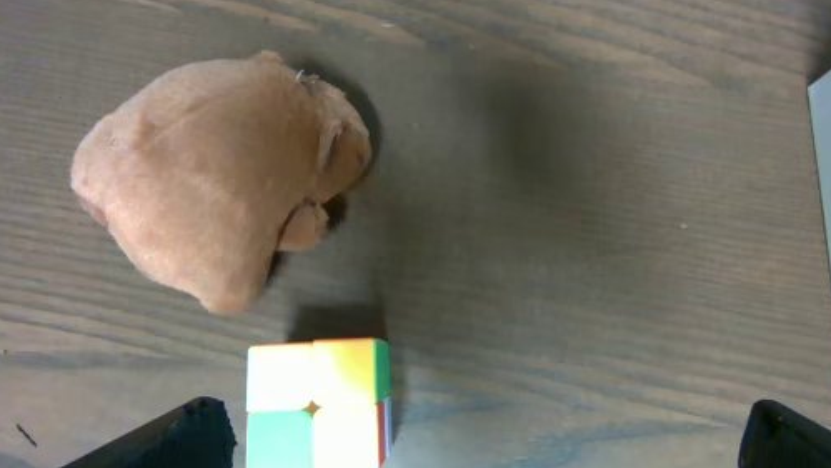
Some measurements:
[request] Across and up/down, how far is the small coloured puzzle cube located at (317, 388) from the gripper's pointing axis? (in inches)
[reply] The in-plane displacement from the gripper axis to the small coloured puzzle cube located at (317, 388) amounts to 2.4 inches left and 2.7 inches down.
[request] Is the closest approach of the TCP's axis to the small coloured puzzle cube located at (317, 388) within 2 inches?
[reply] no
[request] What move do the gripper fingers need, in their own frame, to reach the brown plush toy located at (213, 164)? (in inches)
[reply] Roughly 3.7 inches left, 0.5 inches up and 4.4 inches forward.
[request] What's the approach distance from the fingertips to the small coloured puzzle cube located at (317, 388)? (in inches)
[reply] 3.4 inches in the pointing direction.
